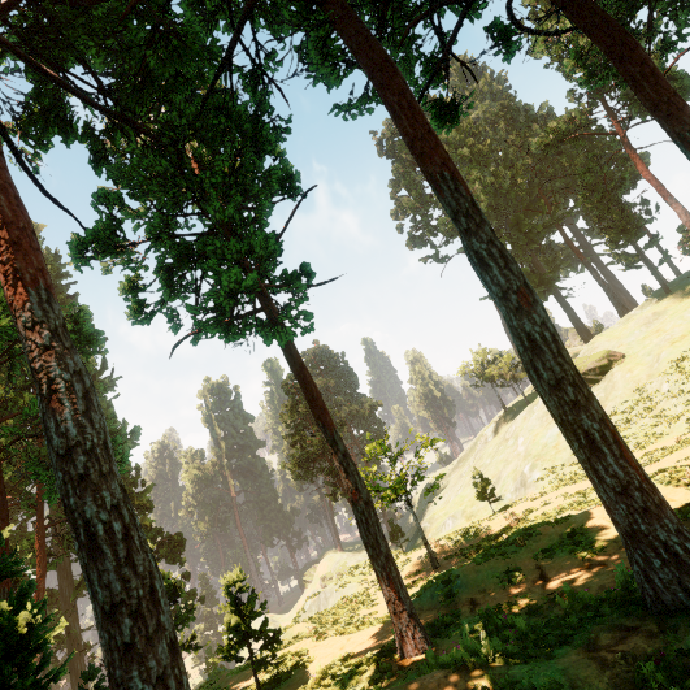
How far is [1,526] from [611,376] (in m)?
43.0

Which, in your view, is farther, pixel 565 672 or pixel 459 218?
pixel 459 218

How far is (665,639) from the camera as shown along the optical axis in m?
5.61

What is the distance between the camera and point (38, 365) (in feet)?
16.4

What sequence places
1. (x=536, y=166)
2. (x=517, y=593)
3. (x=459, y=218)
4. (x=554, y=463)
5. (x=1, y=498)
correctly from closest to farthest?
(x=459, y=218) → (x=517, y=593) → (x=1, y=498) → (x=554, y=463) → (x=536, y=166)

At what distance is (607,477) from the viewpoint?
6738 mm

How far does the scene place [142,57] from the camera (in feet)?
35.6

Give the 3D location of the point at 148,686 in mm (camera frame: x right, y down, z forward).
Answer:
(-1995, 3453, 4100)

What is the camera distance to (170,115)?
1106 centimetres

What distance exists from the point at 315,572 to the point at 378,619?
236ft

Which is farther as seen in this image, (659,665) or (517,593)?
(517,593)

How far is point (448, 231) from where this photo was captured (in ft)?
193

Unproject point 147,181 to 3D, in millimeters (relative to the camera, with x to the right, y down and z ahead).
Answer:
(-5624, -4639, 11411)

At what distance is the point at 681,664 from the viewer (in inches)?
196

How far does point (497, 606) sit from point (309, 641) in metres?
8.33

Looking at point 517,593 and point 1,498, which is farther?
point 1,498

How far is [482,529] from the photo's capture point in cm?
2599

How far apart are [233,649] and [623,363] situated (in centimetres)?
3857

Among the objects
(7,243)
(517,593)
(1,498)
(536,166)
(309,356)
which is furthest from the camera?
(309,356)

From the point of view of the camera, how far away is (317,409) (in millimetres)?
12176

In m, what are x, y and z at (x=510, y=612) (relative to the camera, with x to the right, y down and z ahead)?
(4.01, 6.58, 10.55)

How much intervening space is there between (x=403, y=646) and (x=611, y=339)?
44630 millimetres

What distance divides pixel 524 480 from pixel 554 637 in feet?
106
